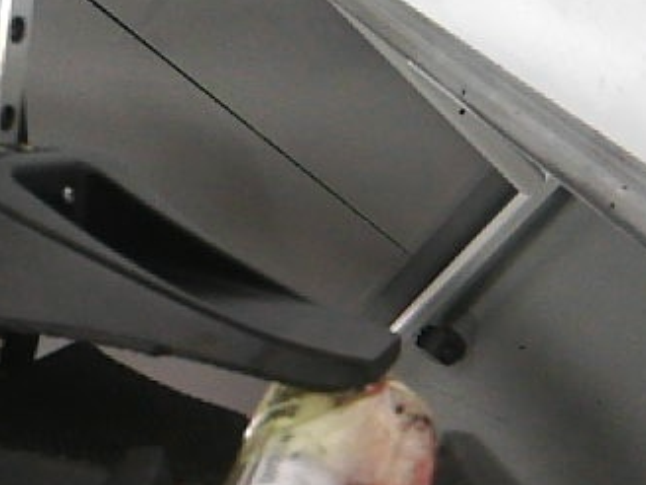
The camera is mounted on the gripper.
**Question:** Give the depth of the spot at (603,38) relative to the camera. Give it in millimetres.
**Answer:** 280 mm or so.

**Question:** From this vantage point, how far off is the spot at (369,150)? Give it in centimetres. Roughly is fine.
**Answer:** 129 cm.

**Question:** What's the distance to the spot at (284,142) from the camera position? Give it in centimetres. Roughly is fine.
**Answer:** Estimated at 124 cm.

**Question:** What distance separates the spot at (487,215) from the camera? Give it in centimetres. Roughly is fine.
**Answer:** I'd estimate 141 cm.

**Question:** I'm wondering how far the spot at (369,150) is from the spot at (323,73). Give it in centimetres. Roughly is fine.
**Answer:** 13 cm

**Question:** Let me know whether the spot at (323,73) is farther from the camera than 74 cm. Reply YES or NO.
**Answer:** YES

